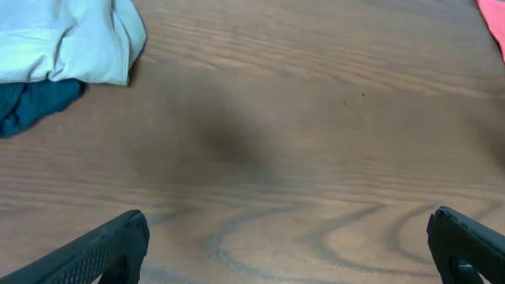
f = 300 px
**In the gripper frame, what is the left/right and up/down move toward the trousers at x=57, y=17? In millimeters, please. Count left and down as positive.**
[230, -33]

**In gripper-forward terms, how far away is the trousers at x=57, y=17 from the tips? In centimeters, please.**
23.7

